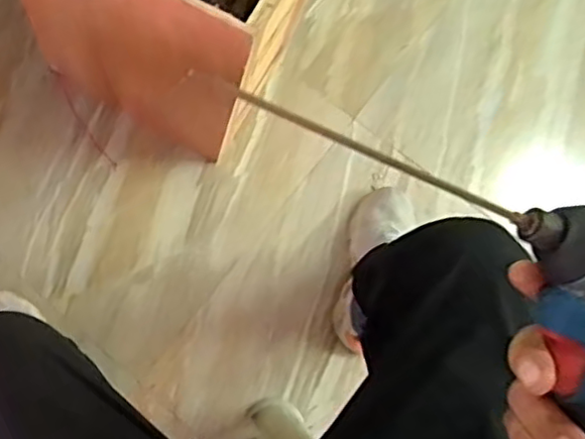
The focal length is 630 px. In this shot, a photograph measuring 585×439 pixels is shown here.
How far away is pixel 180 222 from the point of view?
3.545ft

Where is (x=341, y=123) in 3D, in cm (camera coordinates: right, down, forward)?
(7.9, -17.6, 119.1)

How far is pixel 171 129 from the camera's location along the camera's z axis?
107.7cm

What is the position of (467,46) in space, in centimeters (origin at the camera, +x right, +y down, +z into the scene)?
(31.0, -32.4, 126.1)

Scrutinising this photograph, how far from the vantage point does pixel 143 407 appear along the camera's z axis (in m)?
0.984

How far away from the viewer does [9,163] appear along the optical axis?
1.052 meters

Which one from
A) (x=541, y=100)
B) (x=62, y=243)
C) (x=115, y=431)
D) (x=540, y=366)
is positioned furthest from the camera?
(x=541, y=100)

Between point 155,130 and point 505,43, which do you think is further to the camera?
point 505,43

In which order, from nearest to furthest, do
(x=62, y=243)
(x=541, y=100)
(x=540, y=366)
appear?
(x=540, y=366), (x=62, y=243), (x=541, y=100)

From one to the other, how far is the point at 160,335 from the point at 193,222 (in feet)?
0.655

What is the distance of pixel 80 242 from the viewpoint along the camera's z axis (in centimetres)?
104.6

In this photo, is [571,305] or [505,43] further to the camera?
[505,43]

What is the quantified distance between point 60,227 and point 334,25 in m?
0.632

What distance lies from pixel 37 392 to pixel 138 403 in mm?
507

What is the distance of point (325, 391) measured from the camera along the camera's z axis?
1.081 meters

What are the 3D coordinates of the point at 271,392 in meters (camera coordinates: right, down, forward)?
(-0.043, 0.278, 1.062)

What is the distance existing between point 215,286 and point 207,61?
1.452ft

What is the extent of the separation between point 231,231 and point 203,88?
33.5 centimetres

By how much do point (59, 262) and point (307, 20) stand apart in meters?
0.641

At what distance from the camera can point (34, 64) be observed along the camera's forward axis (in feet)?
3.534

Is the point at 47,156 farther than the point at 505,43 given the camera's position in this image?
No

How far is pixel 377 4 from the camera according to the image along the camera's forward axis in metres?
1.228

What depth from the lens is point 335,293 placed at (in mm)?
1121
